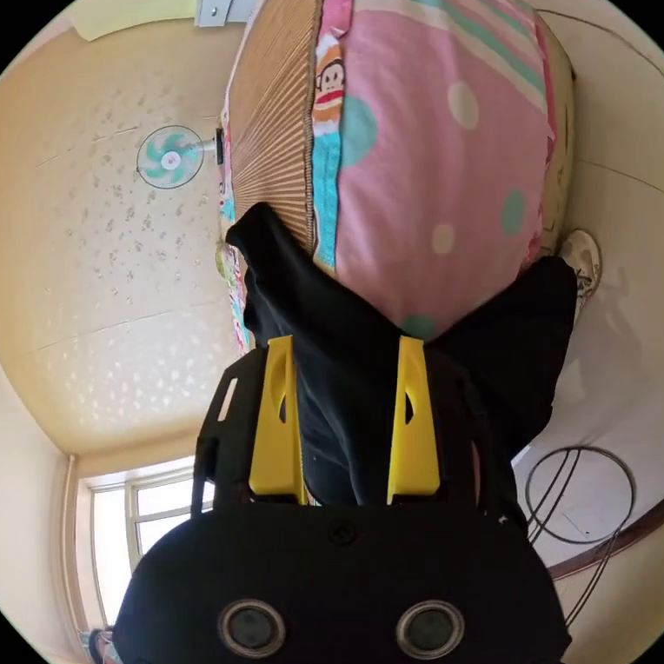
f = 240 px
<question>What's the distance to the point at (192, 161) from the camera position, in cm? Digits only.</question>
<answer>105</answer>
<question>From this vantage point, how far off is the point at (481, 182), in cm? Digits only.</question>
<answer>18</answer>
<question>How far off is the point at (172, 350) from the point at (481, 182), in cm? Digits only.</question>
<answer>215</answer>
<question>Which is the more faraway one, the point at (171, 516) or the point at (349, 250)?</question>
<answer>point at (171, 516)</answer>
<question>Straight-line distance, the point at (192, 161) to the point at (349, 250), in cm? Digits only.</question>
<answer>147</answer>
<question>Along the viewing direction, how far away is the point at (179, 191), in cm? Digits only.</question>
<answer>124</answer>
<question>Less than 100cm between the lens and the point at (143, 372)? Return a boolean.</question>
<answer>false</answer>
